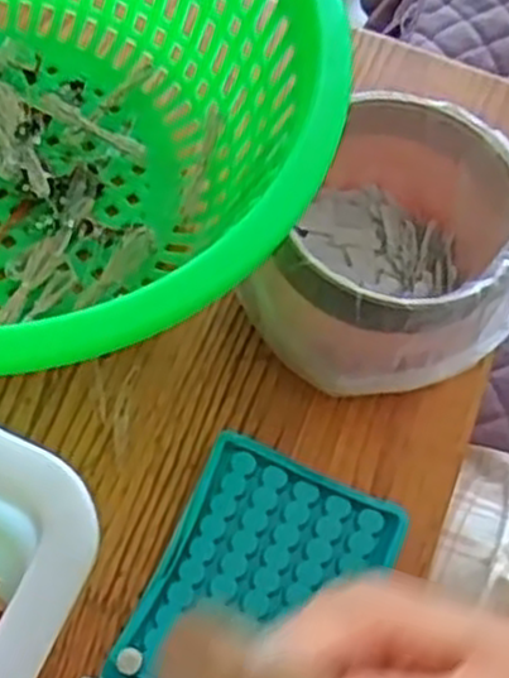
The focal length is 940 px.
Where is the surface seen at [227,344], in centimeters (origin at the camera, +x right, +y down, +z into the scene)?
(-1.5, 0.3, 48.3)

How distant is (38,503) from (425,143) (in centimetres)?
27.7

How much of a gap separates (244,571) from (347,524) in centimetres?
5.2

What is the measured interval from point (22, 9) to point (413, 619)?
442 millimetres

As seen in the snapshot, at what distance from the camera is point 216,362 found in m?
0.479

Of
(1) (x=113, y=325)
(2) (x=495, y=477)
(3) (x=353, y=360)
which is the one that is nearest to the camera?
(1) (x=113, y=325)

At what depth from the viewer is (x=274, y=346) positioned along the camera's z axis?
47.4 cm

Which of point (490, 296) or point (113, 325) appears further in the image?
point (490, 296)

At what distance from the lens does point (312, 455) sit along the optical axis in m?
0.467

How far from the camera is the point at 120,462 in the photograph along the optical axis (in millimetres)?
442

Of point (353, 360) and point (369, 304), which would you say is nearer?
point (369, 304)

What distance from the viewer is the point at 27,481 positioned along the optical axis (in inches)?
12.17

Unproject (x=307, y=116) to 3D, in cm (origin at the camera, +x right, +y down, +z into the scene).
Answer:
(2.1, -9.5, 42.0)

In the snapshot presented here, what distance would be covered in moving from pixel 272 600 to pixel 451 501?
12.1 cm

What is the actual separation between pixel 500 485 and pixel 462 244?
0.125 metres

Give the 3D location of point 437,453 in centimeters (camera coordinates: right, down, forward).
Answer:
(8.8, 5.7, 47.6)

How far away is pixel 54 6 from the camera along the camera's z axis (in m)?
0.554

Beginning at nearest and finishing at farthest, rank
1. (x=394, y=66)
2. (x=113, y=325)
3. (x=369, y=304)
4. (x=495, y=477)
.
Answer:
(x=113, y=325) → (x=369, y=304) → (x=495, y=477) → (x=394, y=66)

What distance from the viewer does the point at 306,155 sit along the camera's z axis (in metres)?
0.412

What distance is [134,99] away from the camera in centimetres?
53.7

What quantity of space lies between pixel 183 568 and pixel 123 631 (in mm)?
39

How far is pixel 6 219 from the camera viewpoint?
49.6 cm
